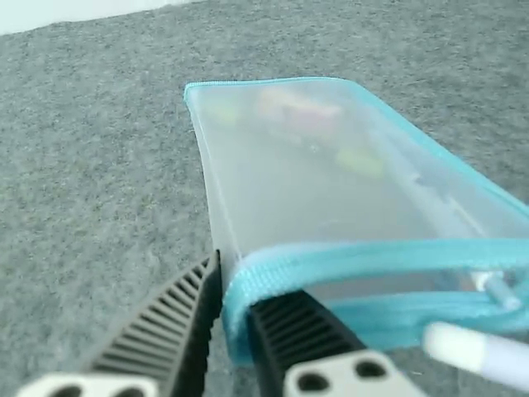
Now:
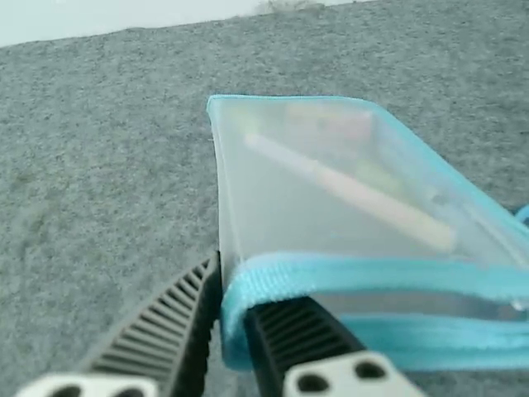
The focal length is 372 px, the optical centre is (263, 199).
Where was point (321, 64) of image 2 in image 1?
[257, 50]
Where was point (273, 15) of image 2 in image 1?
[206, 2]
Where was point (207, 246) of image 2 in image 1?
[148, 246]
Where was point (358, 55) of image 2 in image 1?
[292, 39]
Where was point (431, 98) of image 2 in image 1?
[364, 79]
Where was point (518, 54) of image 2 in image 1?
[445, 29]
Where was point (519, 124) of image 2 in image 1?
[446, 98]
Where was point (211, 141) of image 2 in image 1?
[149, 135]
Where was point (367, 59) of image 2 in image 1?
[301, 43]
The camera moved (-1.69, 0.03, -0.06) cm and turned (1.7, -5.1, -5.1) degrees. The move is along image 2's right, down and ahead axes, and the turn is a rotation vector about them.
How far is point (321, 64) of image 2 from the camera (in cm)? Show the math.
In image 1: (257, 50)
Lens distortion: small
Corrected for the turn = (257, 50) rotated by (-1.7, 5.1, 5.1) degrees = (303, 64)
Parallax in x = 303 - 321 = -18 px
Pixels from centre = 303 - 263 = 40 px
Depth = (focal length * move right - pixels from centre * move ahead) / parallax = (372 * (-1.69) - 40 * (-0.06)) / (-18) = (-628.68 - (-2.4)) / (-18) = -626.28 / (-18) = 34.8 cm
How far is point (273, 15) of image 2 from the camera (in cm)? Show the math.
In image 1: (206, 2)
Lens distortion: small
Corrected for the turn = (206, 2) rotated by (-1.7, 5.1, 5.1) degrees = (257, 15)
Parallax in x = 257 - 273 = -16 px
Pixels from centre = 257 - 263 = -6 px
Depth = (focal length * move right - pixels from centre * move ahead) / parallax = (372 * (-1.69) - (-6) * (-0.06)) / (-16) = (-628.68 - 0.36) / (-16) = -629.04 / (-16) = 39.3 cm
